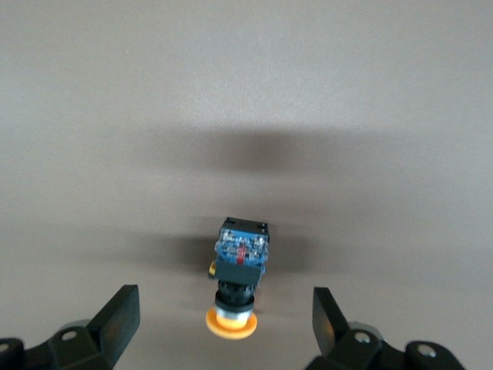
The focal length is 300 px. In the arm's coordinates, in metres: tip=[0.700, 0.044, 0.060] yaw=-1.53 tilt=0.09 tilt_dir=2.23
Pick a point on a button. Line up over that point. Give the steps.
Button: pixel (239, 281)
Going straight down, the gripper lands at: (235, 265)
Offset right in the picture: about 0.003 m
Offset up in the picture: about -0.012 m
Picture right, in the arm's axes = (cos(yaw), sin(yaw)) = (cos(-1.53), sin(-1.53)) = (0.041, -0.999)
Picture up, in the arm's axes = (-sin(yaw), cos(yaw)) = (0.999, 0.041)
Move = offset right * picture right + offset up * picture up = 0.003 * (0.041, -0.999) + (-0.012) * (0.999, 0.041) = (-0.012, -0.003) m
New position = tip + move = (0.700, 0.044) + (-0.012, -0.003) = (0.688, 0.041) m
Length of the move = sqrt((-0.012)^2 + (-0.003)^2) = 0.012 m
Already lined up (within 0.02 m)? 0.012 < 0.02, so yes
